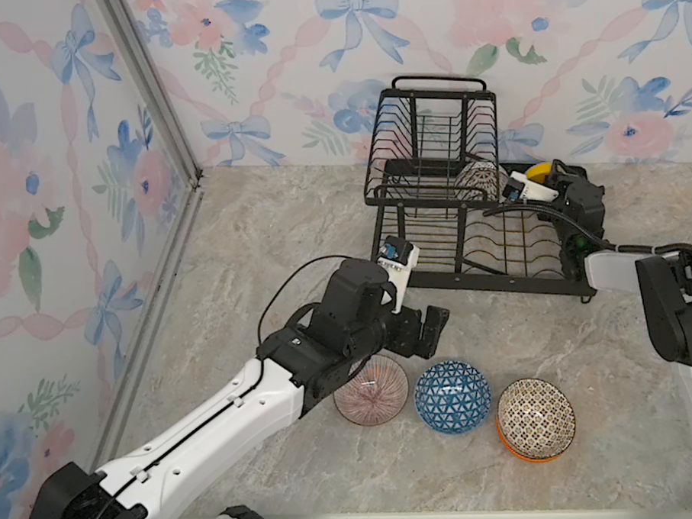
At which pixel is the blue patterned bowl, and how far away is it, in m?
(453, 398), 0.905 m
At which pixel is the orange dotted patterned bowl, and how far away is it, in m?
(535, 419), 0.867 m
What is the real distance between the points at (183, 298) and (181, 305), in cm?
1.6
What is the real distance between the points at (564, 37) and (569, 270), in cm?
42.9
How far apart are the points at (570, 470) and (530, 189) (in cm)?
46.4
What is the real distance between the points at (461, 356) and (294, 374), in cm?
45.5
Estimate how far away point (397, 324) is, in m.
0.724
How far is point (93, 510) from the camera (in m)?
0.453
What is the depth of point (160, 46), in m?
1.028
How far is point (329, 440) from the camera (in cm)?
87.1
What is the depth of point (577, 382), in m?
0.935
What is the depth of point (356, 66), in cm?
107.2
